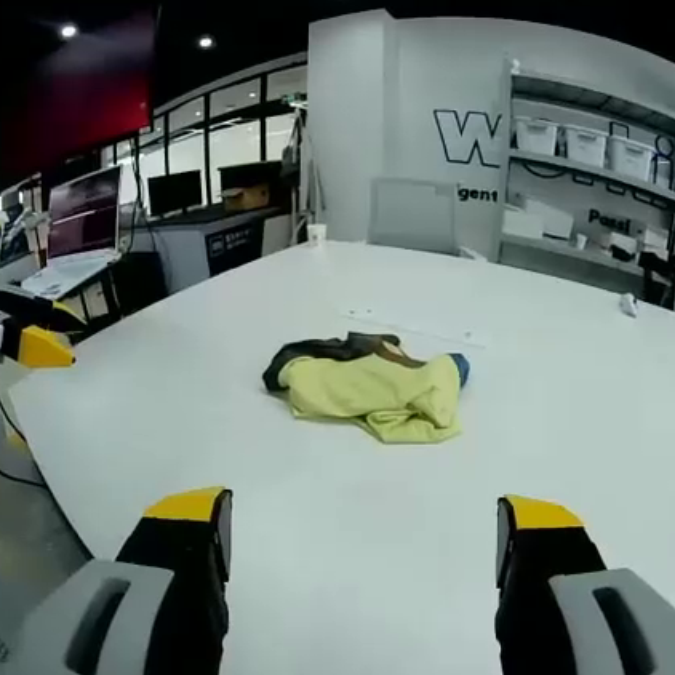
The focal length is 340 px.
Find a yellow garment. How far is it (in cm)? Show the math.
Position in the image: (407, 405)
Edges: (288, 399), (456, 399)
Apparent size = 456 - 288 = 168 px
Real size ~ 20.8 cm
Distance = focal length * real size / apparent size = 340 * 20.8 / 168 = 42.1 cm
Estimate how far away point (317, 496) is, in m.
0.300
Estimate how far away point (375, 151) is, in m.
2.390
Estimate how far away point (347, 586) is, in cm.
21.7
